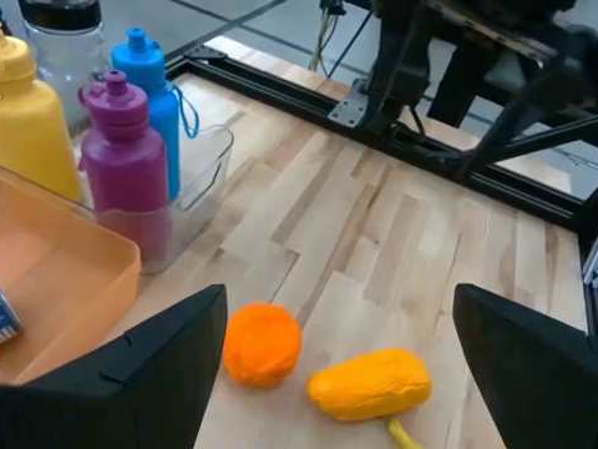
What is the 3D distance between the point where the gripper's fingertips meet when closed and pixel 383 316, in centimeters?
36.2

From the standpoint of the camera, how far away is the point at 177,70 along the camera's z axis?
0.72m

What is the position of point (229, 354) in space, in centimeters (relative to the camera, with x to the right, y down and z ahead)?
(-5.9, 11.1, 34.4)

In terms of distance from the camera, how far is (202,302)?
0.298 ft

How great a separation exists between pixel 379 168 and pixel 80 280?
445 millimetres

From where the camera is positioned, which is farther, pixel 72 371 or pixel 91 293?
pixel 91 293

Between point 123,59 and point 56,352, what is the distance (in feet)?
0.85

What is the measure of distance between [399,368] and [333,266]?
0.16m

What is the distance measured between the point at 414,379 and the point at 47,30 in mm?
462

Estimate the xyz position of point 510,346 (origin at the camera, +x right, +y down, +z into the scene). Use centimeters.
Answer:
(4.4, 2.5, 8.2)

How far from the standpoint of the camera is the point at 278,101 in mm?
709

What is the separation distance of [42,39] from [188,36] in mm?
2647

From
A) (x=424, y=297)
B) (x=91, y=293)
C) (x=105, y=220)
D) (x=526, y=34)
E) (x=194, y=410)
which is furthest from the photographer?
(x=424, y=297)

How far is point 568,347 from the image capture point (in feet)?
0.23

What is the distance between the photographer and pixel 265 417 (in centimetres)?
35.5

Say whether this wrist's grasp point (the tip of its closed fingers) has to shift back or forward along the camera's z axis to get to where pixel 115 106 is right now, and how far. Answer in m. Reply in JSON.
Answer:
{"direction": "forward", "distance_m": 0.214}

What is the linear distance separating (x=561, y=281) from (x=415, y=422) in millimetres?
323

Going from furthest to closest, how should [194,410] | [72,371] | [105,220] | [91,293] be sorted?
[91,293]
[105,220]
[194,410]
[72,371]

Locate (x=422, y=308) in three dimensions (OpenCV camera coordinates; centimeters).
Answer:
(14.5, 9.9, 46.9)

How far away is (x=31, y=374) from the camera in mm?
291

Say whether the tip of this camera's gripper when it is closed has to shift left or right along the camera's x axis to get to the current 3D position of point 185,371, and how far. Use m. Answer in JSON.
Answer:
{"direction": "left", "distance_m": 0.034}

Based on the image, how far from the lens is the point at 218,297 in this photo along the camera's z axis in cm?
9.7

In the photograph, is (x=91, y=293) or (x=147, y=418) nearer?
(x=147, y=418)

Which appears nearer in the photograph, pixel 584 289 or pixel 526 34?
pixel 526 34

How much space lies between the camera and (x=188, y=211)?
1.388 ft

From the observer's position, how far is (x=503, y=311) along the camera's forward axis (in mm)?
86

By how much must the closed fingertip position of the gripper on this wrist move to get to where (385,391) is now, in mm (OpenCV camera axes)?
(62, 124, 235)
